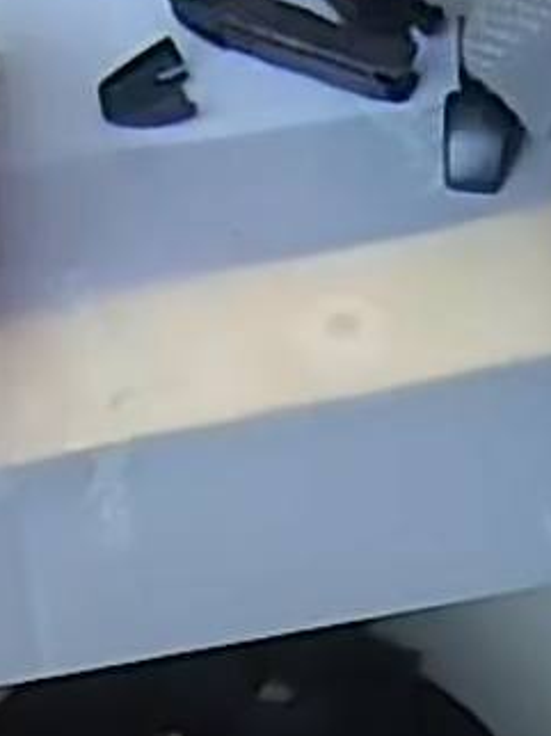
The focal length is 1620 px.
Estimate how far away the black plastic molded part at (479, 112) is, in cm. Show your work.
Edge pixels: (460, 29), (452, 192)
Physical span ≈ 4.0 cm
Apparent span = √((460 - 452)² + (192 - 29)²) = 163 px
Depth = focal length × physical span / apparent span = 1620 × 4.0 / 163 = 39.8 cm
